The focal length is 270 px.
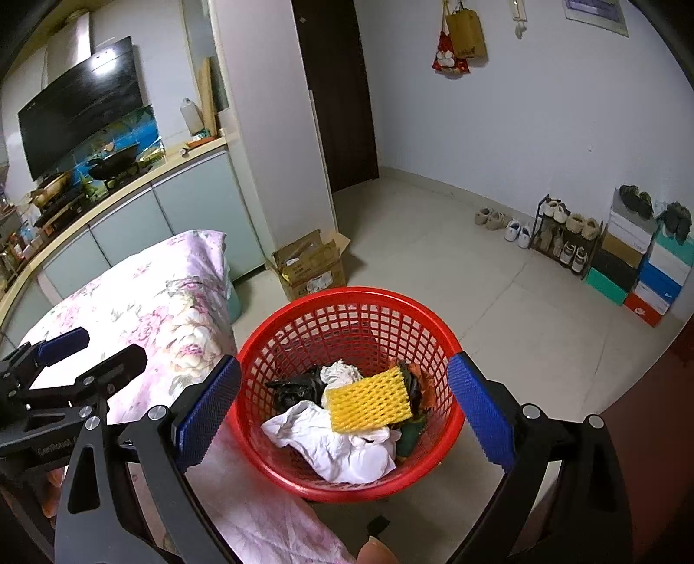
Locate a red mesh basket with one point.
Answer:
(347, 293)

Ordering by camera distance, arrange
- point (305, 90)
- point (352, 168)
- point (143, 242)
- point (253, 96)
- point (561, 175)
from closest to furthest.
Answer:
point (253, 96) → point (305, 90) → point (143, 242) → point (561, 175) → point (352, 168)

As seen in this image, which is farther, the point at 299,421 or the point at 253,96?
the point at 253,96

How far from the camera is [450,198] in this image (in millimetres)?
1853

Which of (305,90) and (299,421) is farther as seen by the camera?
(305,90)

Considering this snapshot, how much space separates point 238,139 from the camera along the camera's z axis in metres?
0.833

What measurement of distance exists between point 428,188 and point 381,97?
0.874m

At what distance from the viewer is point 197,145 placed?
3.152ft

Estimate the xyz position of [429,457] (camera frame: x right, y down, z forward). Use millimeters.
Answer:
(58, 118, 149)

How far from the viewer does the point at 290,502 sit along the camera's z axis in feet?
0.513

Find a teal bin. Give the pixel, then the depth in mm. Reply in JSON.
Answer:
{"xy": [234, 300], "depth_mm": 1172}

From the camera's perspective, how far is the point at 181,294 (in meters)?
0.297

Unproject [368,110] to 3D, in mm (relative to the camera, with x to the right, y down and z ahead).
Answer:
(201, -1493, 1927)

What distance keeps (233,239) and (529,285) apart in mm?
1507

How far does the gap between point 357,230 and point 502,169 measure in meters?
1.069

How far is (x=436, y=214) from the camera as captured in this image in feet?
5.537

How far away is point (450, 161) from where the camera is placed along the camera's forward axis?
171.3 cm

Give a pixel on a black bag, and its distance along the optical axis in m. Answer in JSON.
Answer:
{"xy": [295, 386], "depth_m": 0.258}

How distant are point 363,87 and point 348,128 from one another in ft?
1.326

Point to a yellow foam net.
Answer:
(369,401)

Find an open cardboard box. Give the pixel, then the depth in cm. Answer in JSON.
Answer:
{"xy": [310, 265], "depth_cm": 109.3}

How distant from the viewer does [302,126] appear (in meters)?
0.908

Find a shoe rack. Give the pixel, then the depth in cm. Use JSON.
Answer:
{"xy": [567, 237], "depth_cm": 105.7}
